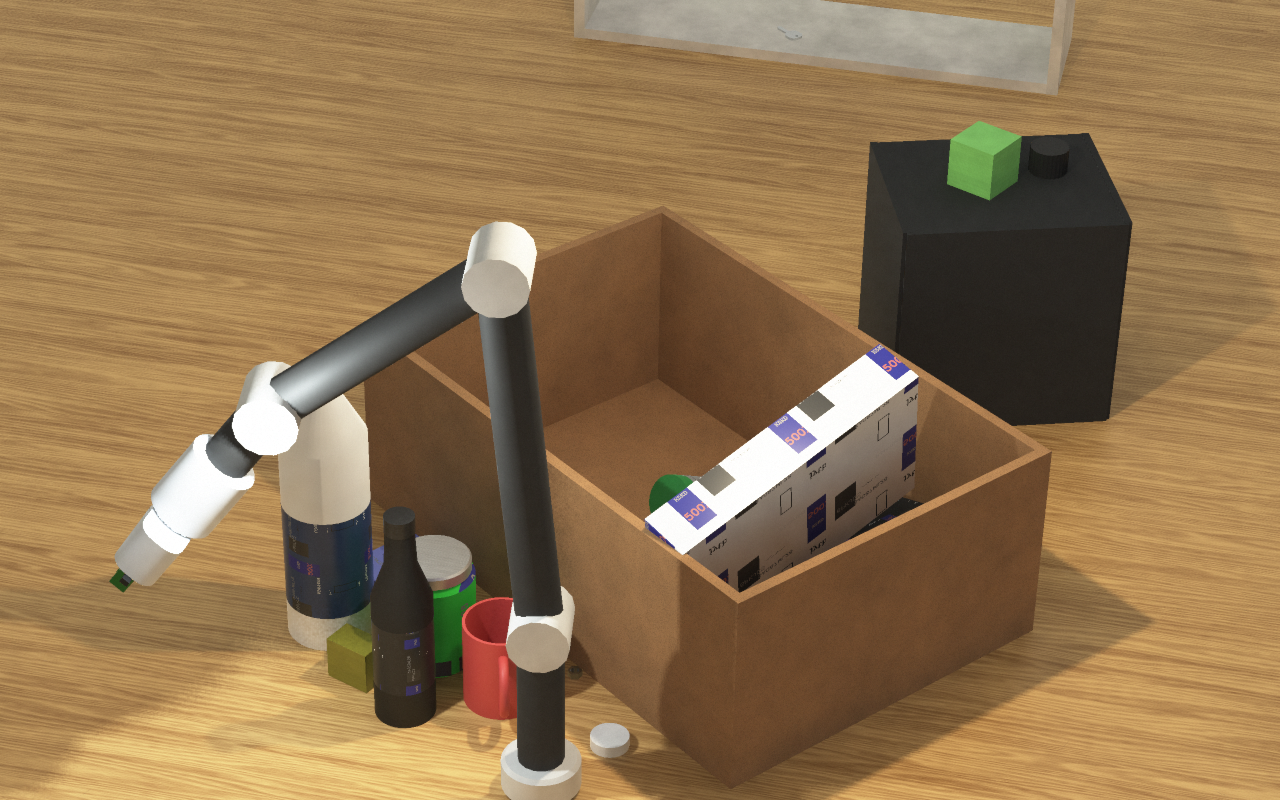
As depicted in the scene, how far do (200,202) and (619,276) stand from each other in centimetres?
69.0

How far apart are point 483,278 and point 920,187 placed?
2.998ft

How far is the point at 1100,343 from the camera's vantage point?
11.138 ft

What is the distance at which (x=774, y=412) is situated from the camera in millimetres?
3345

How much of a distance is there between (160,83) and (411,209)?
0.476m

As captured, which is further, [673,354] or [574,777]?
[673,354]

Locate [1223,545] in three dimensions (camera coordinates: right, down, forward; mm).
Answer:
(614, 153, 3261)

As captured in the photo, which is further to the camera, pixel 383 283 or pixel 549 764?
pixel 383 283

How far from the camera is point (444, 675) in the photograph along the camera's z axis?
304.8cm

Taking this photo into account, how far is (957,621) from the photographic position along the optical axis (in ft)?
9.975

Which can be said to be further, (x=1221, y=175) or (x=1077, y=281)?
(x=1221, y=175)

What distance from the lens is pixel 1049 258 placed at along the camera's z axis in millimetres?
3326

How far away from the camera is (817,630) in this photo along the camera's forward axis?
9.508ft

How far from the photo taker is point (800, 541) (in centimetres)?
301.5

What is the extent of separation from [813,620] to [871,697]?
6.19 inches

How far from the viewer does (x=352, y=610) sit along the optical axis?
3071mm

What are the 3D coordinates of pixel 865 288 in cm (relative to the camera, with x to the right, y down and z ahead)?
(25.7, -12.7, 353.1)
